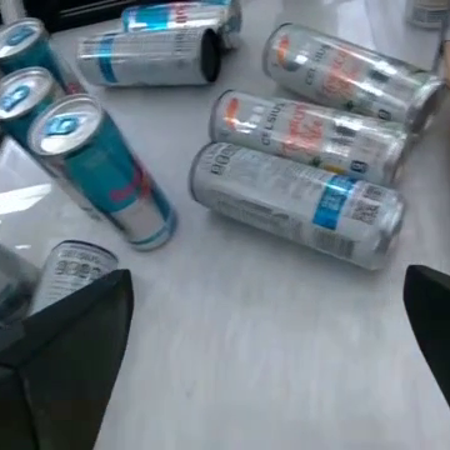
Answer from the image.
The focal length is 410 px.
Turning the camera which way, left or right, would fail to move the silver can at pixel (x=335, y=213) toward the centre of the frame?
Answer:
left
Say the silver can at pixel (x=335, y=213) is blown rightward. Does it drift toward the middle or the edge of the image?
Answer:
the edge
